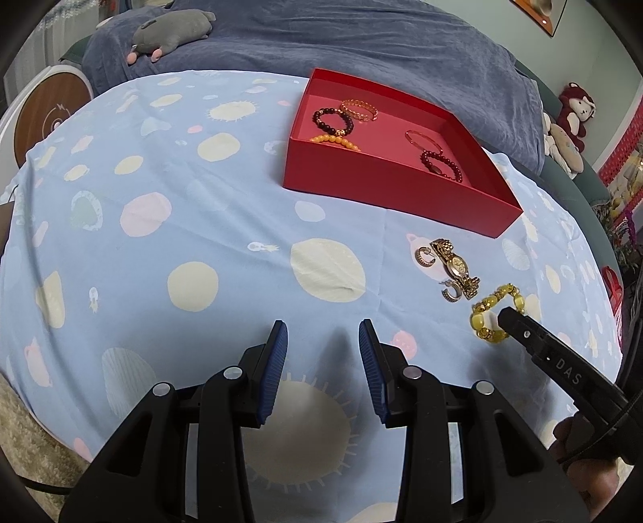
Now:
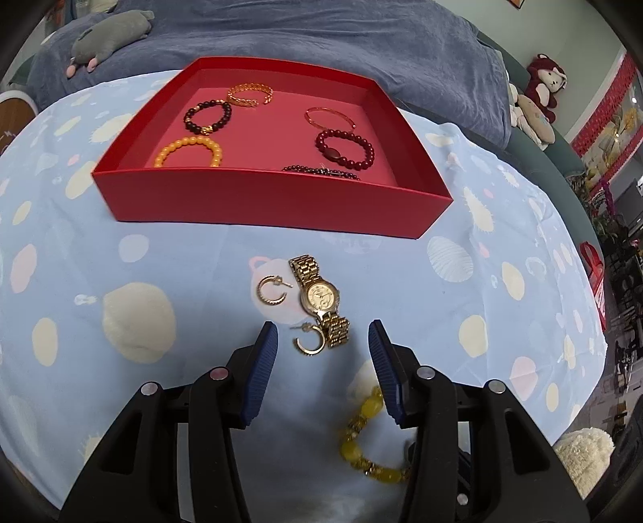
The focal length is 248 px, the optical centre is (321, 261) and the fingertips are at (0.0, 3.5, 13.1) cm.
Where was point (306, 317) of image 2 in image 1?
[447, 276]
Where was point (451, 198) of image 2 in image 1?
[521, 210]
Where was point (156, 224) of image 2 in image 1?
[320, 196]
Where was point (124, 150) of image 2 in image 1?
[298, 129]
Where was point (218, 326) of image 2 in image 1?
[396, 276]
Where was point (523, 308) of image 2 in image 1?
[561, 299]
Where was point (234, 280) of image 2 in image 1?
[397, 247]
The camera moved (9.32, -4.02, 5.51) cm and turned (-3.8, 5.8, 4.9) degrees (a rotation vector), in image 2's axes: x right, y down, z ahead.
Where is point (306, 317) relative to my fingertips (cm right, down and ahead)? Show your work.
Match in image 1: (447, 276)
Lens distortion: too large to triangulate
Estimated depth ≈ 14.0 cm
Right of the camera = (x − centre x) × depth / focal length = (306 − 321) × 14.0 / 248 = -0.8 cm
Down from the camera = (y − centre y) × depth / focal length = (317 − 261) × 14.0 / 248 = 3.2 cm
Offset = (right, down, depth) − fingertips = (-0.8, 3.2, 14.0) − (0.0, 3.5, 13.1) = (-0.8, -0.3, 0.9) cm
Between the fingers? maybe
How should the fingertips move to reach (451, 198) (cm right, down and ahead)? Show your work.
Match in image 1: (521, 210)
Lens distortion: too large to triangulate
Estimated depth ≈ 15.3 cm
Right of the camera ≈ 9.1 cm
Down from the camera ≈ -4.4 cm
Offset = (right, down, depth) − fingertips = (9.1, -4.4, 15.3) − (0.0, 3.5, 13.1) = (9.1, -7.9, 2.2) cm
Between the fingers? no
